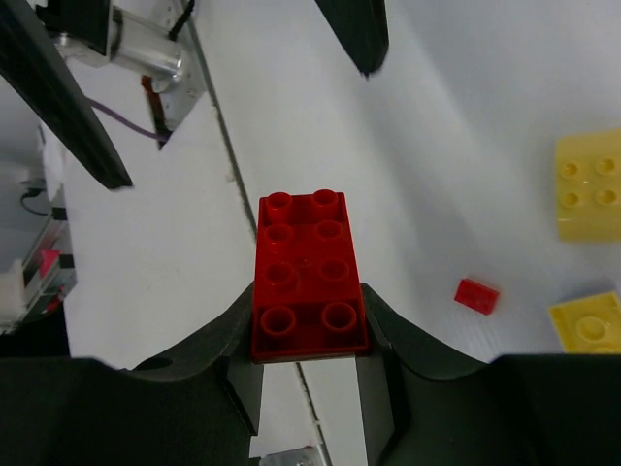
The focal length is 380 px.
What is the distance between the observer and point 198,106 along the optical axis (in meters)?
0.472

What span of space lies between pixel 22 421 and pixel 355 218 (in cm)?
30.0

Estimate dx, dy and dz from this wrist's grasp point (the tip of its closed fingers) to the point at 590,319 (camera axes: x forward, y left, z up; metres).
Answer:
(0.045, -0.143, -0.021)

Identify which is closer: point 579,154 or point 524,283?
point 579,154

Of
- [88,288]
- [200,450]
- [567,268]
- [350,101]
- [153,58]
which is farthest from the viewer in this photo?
[88,288]

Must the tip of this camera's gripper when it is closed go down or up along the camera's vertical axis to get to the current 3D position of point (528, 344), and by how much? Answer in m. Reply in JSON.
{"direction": "down", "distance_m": 0.045}

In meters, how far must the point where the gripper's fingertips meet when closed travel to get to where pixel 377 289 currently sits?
0.169

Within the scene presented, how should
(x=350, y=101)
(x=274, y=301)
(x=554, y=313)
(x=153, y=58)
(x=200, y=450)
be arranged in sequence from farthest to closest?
(x=153, y=58), (x=350, y=101), (x=554, y=313), (x=274, y=301), (x=200, y=450)

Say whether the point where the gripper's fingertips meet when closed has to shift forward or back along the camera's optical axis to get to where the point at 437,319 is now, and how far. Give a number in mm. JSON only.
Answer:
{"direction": "forward", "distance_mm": 127}

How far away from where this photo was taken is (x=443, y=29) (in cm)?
27.5

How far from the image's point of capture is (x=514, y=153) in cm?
24.4

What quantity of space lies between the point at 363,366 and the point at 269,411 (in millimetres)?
304

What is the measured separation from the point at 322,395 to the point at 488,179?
23.0cm

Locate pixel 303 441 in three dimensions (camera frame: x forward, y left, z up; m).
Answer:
(0.352, 0.013, -0.189)

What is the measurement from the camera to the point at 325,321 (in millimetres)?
100

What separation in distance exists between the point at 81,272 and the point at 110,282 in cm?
13.4

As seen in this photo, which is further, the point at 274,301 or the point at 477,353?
the point at 477,353

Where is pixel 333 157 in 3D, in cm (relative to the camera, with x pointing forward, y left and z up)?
(34.0, -1.4, 7.1)

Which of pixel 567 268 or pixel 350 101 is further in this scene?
pixel 350 101

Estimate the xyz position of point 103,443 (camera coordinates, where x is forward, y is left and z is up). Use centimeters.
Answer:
(3.9, 2.2, -2.1)

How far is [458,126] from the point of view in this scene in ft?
0.879

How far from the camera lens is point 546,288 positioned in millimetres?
231

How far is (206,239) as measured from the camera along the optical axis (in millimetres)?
456

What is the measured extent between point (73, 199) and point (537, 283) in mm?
830

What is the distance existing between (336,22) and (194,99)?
0.407 metres

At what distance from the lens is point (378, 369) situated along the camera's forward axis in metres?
0.090

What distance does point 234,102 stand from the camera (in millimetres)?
433
